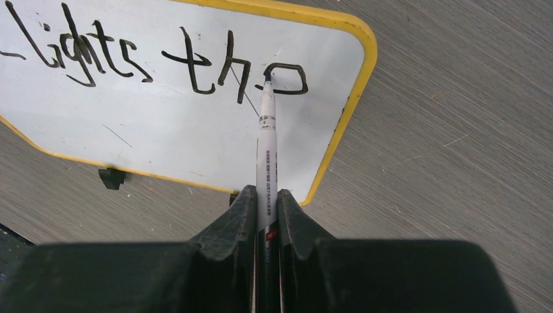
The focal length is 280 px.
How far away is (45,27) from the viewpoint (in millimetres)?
163

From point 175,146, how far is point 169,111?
0.047m

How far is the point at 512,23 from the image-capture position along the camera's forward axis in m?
0.280

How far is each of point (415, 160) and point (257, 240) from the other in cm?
25.7

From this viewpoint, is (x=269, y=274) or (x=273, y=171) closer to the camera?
(x=269, y=274)

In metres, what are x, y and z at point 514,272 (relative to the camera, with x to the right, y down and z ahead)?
(0.280, 0.131, 0.323)

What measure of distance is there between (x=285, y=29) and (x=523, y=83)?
294 millimetres

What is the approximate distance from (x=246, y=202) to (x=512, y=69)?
0.328 m

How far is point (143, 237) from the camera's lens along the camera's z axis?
344 mm

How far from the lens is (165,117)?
0.219 meters

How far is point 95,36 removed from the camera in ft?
0.544

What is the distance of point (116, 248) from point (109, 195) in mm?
355

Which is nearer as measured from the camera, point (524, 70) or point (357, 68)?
point (357, 68)

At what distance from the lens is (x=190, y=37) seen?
15.3 centimetres

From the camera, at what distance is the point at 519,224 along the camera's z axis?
1.027ft

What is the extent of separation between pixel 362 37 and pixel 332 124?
0.066 m

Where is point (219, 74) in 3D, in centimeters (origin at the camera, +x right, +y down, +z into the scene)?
(-3.3, -5.3, 17.2)

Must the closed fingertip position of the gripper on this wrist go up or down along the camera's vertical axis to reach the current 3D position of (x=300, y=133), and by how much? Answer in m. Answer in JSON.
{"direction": "up", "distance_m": 0.037}

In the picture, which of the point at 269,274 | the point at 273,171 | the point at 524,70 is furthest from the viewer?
the point at 524,70

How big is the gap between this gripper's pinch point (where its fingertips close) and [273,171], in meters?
0.023

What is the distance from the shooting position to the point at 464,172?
0.308 metres

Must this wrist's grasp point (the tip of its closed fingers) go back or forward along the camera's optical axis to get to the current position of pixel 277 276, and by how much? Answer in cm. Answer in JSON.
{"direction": "back", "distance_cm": 4.7}

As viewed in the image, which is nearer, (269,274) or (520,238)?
(269,274)

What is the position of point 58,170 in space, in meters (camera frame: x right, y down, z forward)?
(-0.261, 0.013, 0.339)

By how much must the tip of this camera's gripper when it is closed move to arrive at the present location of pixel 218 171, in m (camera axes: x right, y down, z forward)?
(-0.050, -0.007, 0.124)

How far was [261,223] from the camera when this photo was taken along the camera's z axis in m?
0.116

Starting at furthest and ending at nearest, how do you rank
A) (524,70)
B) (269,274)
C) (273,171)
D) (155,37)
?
(524,70) → (155,37) → (273,171) → (269,274)
